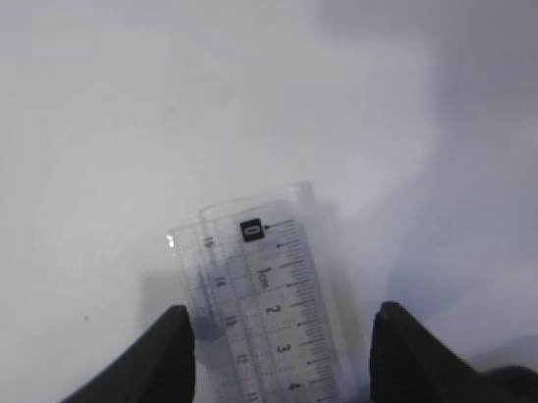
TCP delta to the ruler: 0.8 cm to the left, 0.5 cm up, 1.0 cm forward.
